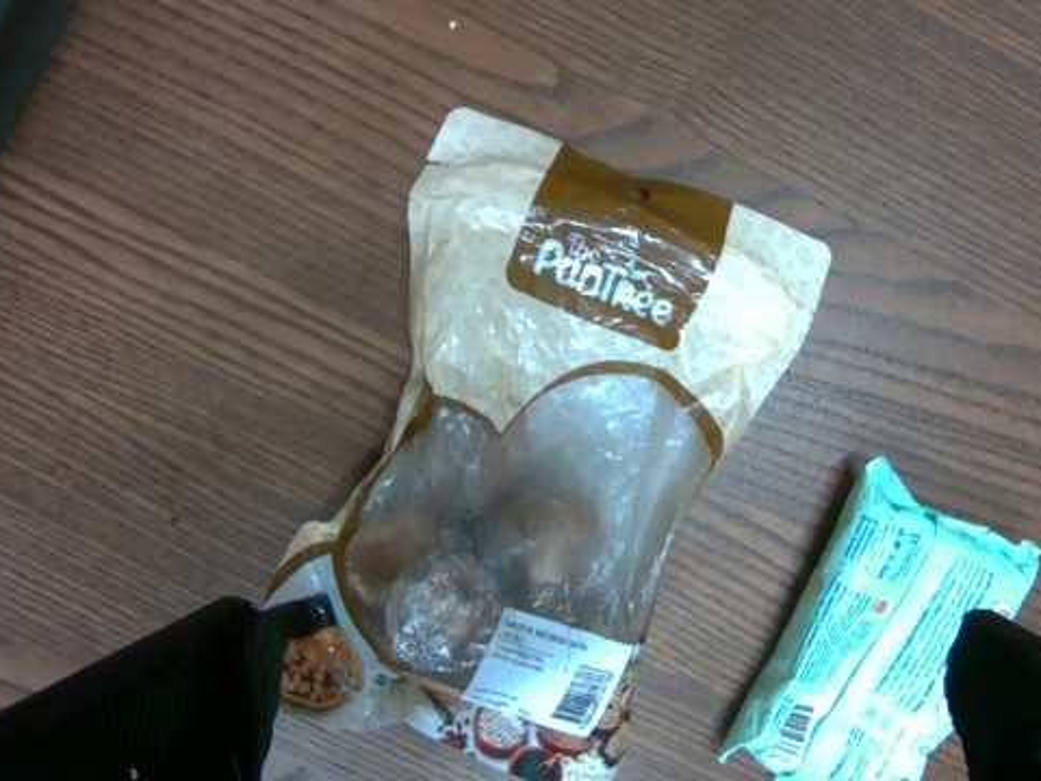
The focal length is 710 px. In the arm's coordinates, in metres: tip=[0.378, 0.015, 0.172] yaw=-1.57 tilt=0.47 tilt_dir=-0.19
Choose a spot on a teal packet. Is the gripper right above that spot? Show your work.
Teal packet: at (844, 719)
Going straight down, the gripper lands at: (564, 493)
Gap right in the picture: about 0.106 m
Gap up in the picture: about -0.087 m
Picture right, in the arm's axes = (cos(yaw), sin(yaw)) = (cos(-1.57), sin(-1.57)) = (0.001, -1.000)
Picture up, in the arm's axes = (-sin(yaw), cos(yaw)) = (1.000, 0.001)
Move = gap right * picture right + gap up * picture up = 0.106 * (0.001, -1.000) + (-0.087) * (1.000, 0.001) = (-0.087, -0.106) m
Goal = tip + move = (0.378, 0.015) + (-0.087, -0.106) = (0.291, -0.091) m
Length of the move = sqrt((-0.087)^2 + (-0.106)^2) = 0.137 m
Lined up (within 0.02 m)? 0.137 >= 0.02, so no
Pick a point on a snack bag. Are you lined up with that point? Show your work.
Snack bag: at (617, 293)
Going straight down, the gripper lands at: (564, 493)
Gap right in the picture: about 0.018 m
Gap up in the picture: about 0.070 m
Picture right, in the arm's axes = (cos(yaw), sin(yaw)) = (cos(-1.57), sin(-1.57)) = (0.001, -1.000)
Picture up, in the arm's axes = (-sin(yaw), cos(yaw)) = (1.000, 0.001)
Move = gap right * picture right + gap up * picture up = 0.018 * (0.001, -1.000) + 0.070 * (1.000, 0.001) = (0.070, -0.018) m
Goal = tip + move = (0.378, 0.015) + (0.070, -0.018) = (0.448, -0.003) m
Length of the move = sqrt(0.070^2 + (-0.018)^2) = 0.072 m
Lined up (within 0.02 m)? 0.072 >= 0.02, so no
